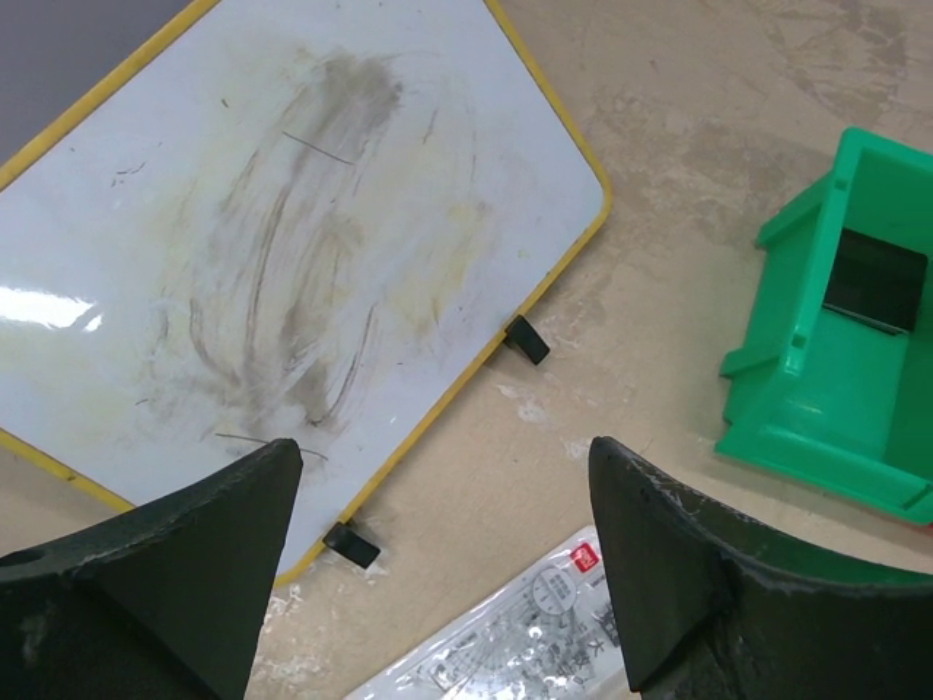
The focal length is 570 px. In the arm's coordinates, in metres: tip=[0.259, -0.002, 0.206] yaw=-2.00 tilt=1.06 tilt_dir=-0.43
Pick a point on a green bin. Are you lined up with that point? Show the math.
Green bin: at (831, 372)
Spot straight below the gripper: (454, 471)
Offset right in the picture ≈ 0.235 m
Offset up in the picture ≈ 0.060 m
Picture right, in the arm's axes = (cos(yaw), sin(yaw)) = (cos(-2.00), sin(-2.00)) = (-0.416, -0.909)
Picture up, in the arm's axes = (-sin(yaw), cos(yaw)) = (0.909, -0.416)
Move = offset right * picture right + offset up * picture up = 0.235 * (-0.416, -0.909) + 0.060 * (0.909, -0.416) = (-0.043, -0.239) m
Goal = tip + move = (0.259, -0.002) + (-0.043, -0.239) = (0.216, -0.241) m
Length of the move = sqrt((-0.043)^2 + (-0.239)^2) = 0.243 m
Lined up (within 0.02 m)? 0.243 >= 0.02, so no
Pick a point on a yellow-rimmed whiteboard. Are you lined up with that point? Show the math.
Yellow-rimmed whiteboard: at (289, 236)
Spot straight below the gripper: (454, 471)
Offset right in the picture ≈ -0.075 m
Offset up in the picture ≈ 0.103 m
Picture right, in the arm's axes = (cos(yaw), sin(yaw)) = (cos(-2.00), sin(-2.00)) = (-0.416, -0.909)
Picture up, in the arm's axes = (-sin(yaw), cos(yaw)) = (0.909, -0.416)
Move = offset right * picture right + offset up * picture up = -0.075 * (-0.416, -0.909) + 0.103 * (0.909, -0.416) = (0.125, 0.025) m
Goal = tip + move = (0.259, -0.002) + (0.125, 0.025) = (0.384, 0.023) m
Length of the move = sqrt(0.125^2 + 0.025^2) = 0.127 m
Lined up (within 0.02 m)? 0.127 >= 0.02, so no
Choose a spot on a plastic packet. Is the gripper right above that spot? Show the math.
Plastic packet: at (543, 638)
Spot straight below the gripper: (454, 471)
Offset right in the picture ≈ 0.050 m
Offset up in the picture ≈ -0.090 m
Picture right, in the arm's axes = (cos(yaw), sin(yaw)) = (cos(-2.00), sin(-2.00)) = (-0.416, -0.909)
Picture up, in the arm's axes = (-sin(yaw), cos(yaw)) = (0.909, -0.416)
Move = offset right * picture right + offset up * picture up = 0.050 * (-0.416, -0.909) + (-0.090) * (0.909, -0.416) = (-0.103, -0.008) m
Goal = tip + move = (0.259, -0.002) + (-0.103, -0.008) = (0.156, -0.010) m
Length of the move = sqrt((-0.103)^2 + (-0.008)^2) = 0.103 m
Lined up (within 0.02 m)? 0.103 >= 0.02, so no
